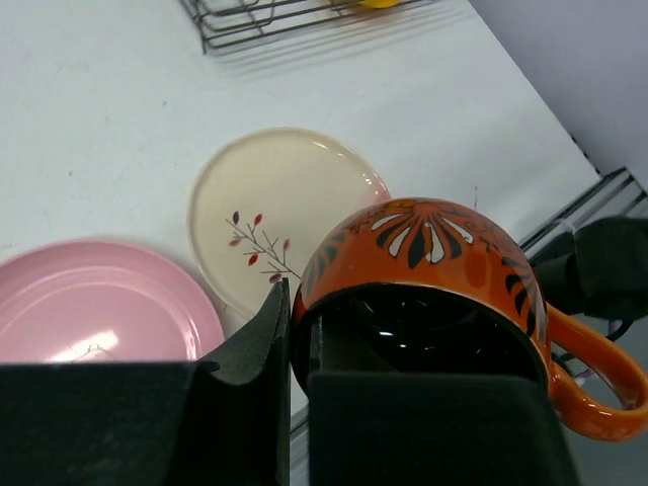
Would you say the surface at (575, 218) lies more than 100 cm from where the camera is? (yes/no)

no

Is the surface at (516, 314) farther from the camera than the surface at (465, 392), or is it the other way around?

the surface at (516, 314)

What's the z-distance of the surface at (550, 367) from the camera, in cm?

10.8 cm

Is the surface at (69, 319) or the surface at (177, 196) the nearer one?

the surface at (69, 319)

